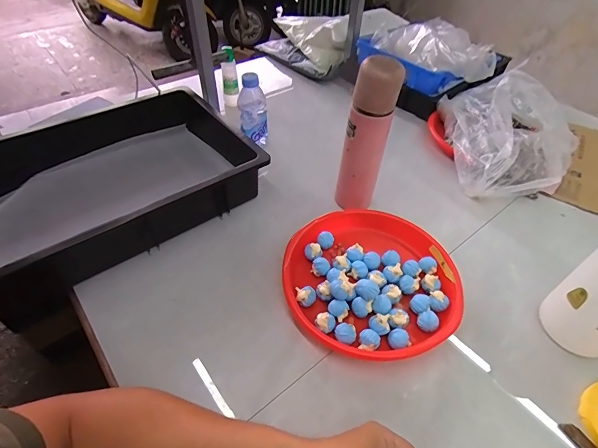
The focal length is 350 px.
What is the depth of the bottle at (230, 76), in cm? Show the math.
Edges: (227, 45), (232, 106)
True size: about 14.4 cm
Size in pixels = sqrt((232 - 227)^2 + (106 - 45)^2) = 61 px
Depth = focal length * true size / size in pixels = 350 * 14.4 / 61 = 82.6 cm
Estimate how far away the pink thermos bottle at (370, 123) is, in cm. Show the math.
Edges: (386, 56), (344, 210)
True size: about 25.2 cm
Size in pixels = sqrt((386 - 344)^2 + (210 - 56)^2) = 160 px
Depth = focal length * true size / size in pixels = 350 * 25.2 / 160 = 55.1 cm
